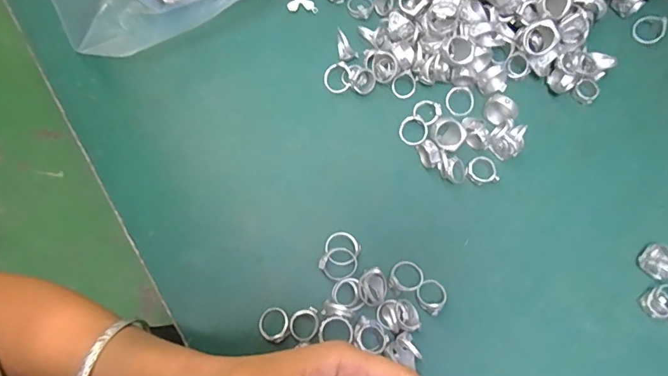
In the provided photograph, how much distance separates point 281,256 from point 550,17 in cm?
28.6

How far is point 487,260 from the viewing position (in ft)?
1.15

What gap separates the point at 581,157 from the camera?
1.232ft

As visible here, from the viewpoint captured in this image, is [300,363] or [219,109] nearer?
[300,363]

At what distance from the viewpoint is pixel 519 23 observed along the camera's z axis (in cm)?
38.6

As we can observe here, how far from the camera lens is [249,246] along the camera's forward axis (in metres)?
0.35

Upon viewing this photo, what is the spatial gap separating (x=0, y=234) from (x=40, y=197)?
0.11m

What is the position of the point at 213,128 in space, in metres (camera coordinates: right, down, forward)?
(-0.101, -0.050, 0.373)

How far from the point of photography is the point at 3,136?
3.616 ft

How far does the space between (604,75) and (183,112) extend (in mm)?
366

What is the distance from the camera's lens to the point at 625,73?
0.39m

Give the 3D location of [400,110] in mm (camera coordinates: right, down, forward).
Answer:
(57, -66, 377)

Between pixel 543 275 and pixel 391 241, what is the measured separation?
122 mm

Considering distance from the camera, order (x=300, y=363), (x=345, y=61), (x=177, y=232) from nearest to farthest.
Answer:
(x=300, y=363)
(x=177, y=232)
(x=345, y=61)

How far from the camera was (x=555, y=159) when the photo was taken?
373 millimetres

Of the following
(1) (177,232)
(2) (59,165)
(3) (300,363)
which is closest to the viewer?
(3) (300,363)

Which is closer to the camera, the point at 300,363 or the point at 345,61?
the point at 300,363

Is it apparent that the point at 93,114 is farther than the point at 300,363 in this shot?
Yes

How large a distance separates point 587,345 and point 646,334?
46 mm

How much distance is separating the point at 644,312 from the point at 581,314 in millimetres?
46

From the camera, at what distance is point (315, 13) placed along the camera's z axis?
397 mm

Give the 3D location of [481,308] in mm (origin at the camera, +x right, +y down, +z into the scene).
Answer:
(112, 91, 341)

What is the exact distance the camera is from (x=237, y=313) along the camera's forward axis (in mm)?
329
